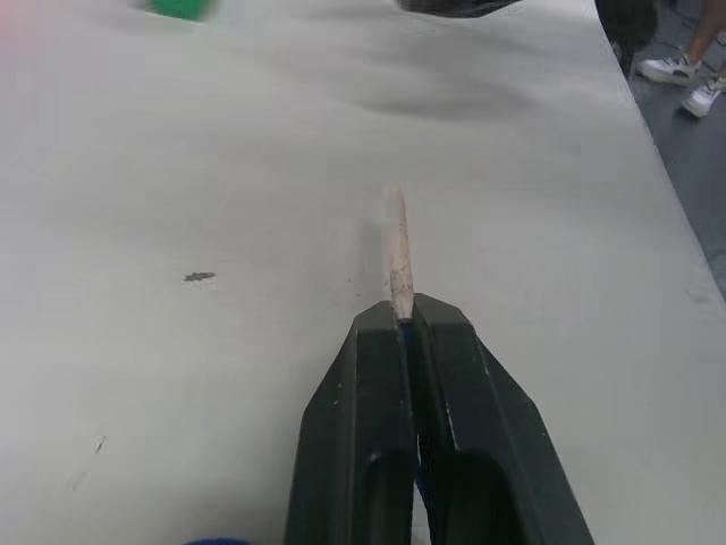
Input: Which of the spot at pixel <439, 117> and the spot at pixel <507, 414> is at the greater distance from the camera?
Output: The spot at pixel <439, 117>.
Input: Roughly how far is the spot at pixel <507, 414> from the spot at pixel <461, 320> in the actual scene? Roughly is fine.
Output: About 2 cm.
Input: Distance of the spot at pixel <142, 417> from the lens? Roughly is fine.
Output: About 10 cm.
